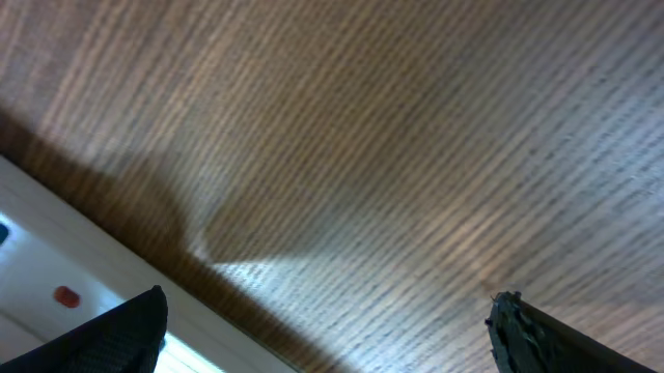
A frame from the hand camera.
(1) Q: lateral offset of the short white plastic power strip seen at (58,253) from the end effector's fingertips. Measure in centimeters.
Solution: About 7.9 cm left.
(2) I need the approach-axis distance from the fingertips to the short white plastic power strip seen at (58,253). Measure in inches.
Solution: Approximately 0.3 in.
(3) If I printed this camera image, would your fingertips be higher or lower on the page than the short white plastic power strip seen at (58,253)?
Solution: The fingertips are lower in the camera image.
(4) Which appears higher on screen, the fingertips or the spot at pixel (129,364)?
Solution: In the photo, the fingertips appear higher than the spot at pixel (129,364).
